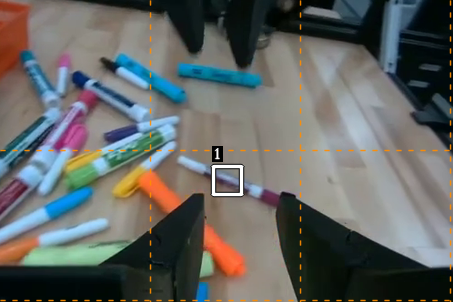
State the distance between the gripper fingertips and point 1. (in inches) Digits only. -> 7.1
